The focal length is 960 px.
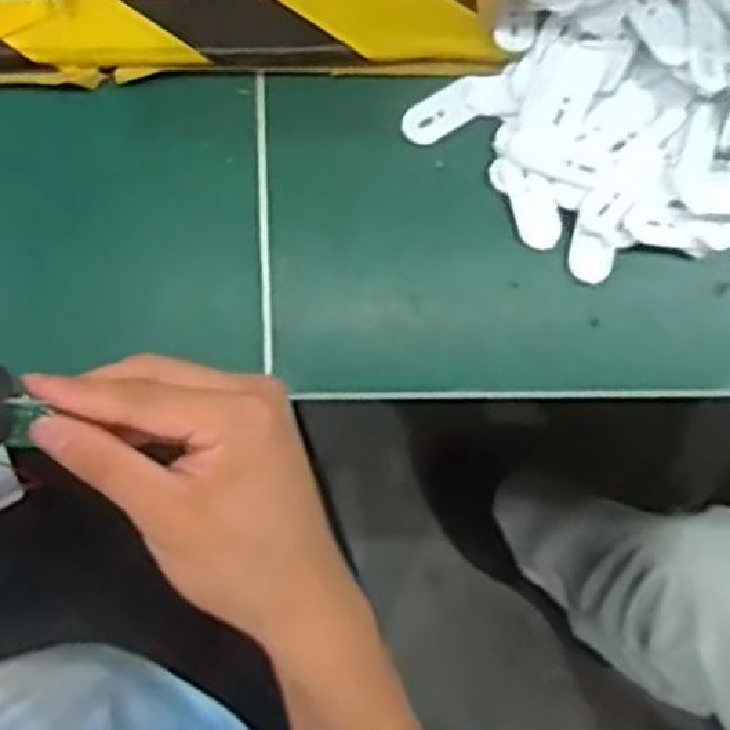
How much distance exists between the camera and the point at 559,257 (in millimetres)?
486

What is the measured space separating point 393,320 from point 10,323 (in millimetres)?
189

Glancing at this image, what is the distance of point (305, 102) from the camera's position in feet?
1.542

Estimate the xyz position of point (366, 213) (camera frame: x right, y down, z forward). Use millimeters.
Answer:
(0, -76, 477)

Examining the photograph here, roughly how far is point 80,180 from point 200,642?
0.256m

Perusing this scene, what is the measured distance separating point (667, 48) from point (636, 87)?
0.078 ft

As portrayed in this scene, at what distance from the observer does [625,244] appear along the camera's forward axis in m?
0.488

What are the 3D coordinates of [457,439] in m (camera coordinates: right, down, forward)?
(0.101, 0.081, 1.203)

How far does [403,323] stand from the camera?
0.479 m

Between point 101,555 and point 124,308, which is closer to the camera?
point 124,308

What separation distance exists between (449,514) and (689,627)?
51.0 centimetres

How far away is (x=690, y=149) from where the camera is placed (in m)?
0.490

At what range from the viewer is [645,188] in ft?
1.594

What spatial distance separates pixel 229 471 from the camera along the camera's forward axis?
35.0 centimetres

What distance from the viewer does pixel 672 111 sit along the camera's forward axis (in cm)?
48.7

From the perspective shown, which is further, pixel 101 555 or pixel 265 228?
pixel 101 555

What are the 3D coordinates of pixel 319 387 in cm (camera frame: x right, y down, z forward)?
(-2.3, 0.9, 46.9)

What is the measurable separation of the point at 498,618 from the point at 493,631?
0.016 metres

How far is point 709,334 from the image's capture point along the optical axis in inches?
19.61
